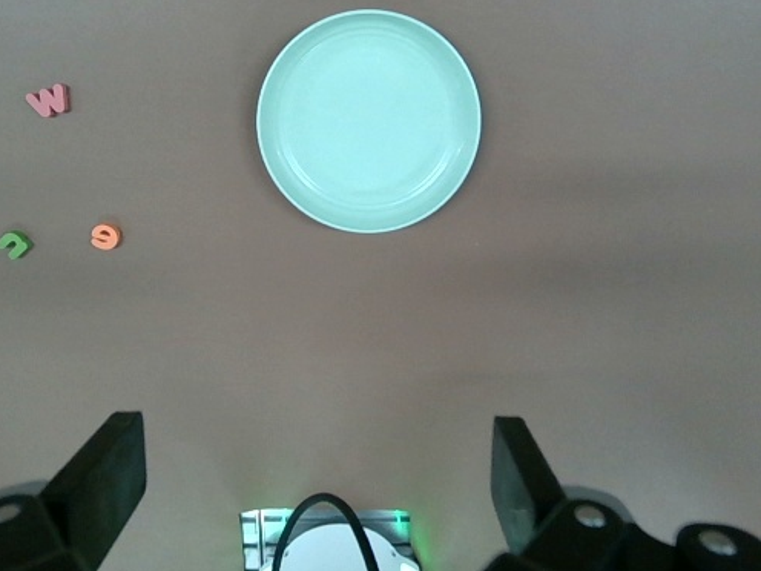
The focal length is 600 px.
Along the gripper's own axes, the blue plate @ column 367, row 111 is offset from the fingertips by 19 millimeters right, 109 millimeters up and 394 millimeters forward.
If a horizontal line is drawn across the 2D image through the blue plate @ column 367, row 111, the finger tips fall below it.
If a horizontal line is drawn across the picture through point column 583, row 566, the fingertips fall above it.
